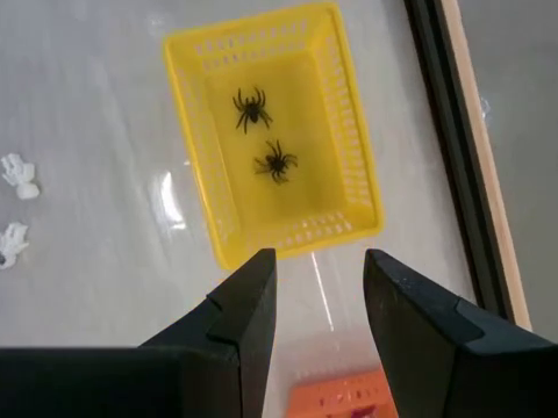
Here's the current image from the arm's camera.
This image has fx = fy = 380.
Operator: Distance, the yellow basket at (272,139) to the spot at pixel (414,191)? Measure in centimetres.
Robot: 12 centimetres
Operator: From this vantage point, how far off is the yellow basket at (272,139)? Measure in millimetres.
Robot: 290 millimetres
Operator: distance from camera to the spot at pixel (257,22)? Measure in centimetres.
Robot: 23 centimetres
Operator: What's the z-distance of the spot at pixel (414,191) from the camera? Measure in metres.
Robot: 0.30 metres
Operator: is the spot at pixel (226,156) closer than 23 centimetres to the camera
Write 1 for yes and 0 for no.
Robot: 0
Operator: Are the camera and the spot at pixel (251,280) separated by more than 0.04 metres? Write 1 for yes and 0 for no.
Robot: 1
